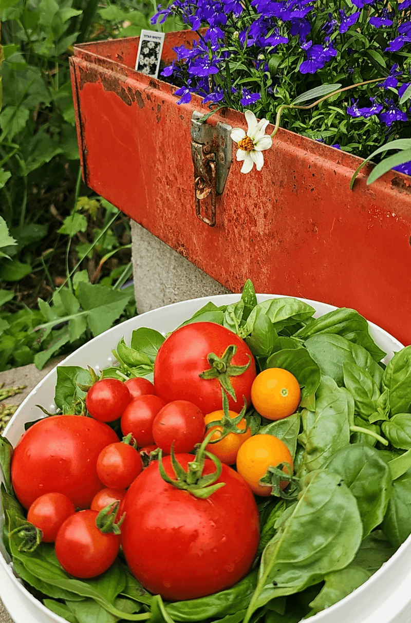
### How wide is the metal latch located at (x=210, y=163), so I know how far to open the claw?
Something like 2.5 cm.

### Tell me: the plant label tag located at (x=149, y=52) or the metal latch located at (x=210, y=163), which is nearer the camera?
The metal latch.

### For a two-finger grasp, how wide is the orange cherry tomato located at (x=262, y=460)?
Something like 2.7 cm.

### I'd like the real length of the metal latch located at (x=210, y=163), please.
Estimated 7.4 cm.

